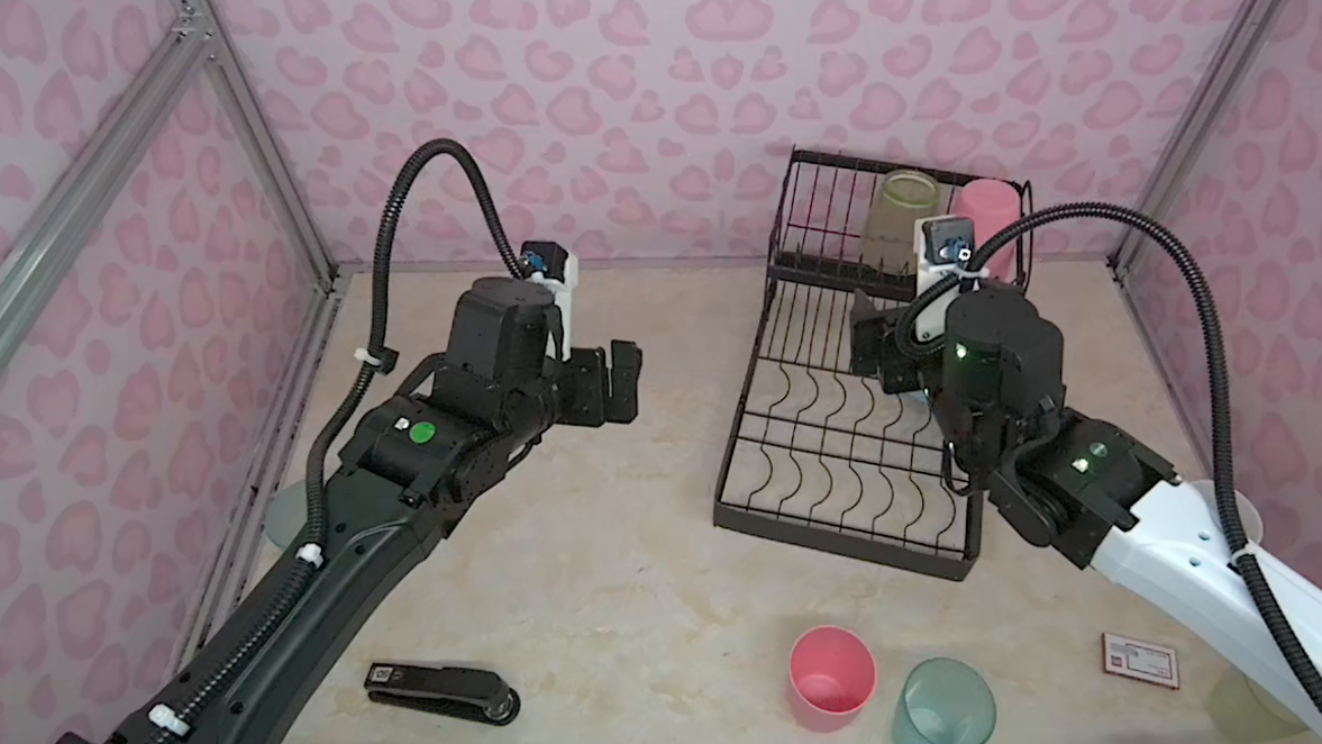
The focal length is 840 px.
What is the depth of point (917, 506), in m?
0.964
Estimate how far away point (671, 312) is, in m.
1.177
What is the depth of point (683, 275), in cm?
122.3
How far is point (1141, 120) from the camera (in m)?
1.084
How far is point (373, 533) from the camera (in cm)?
47.3
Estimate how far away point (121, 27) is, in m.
0.845
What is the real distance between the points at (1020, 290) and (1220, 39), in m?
0.601
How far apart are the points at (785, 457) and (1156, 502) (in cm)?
52.7
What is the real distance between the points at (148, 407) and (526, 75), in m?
0.565
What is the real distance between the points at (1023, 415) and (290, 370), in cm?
99.8
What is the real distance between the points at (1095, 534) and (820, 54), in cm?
69.2
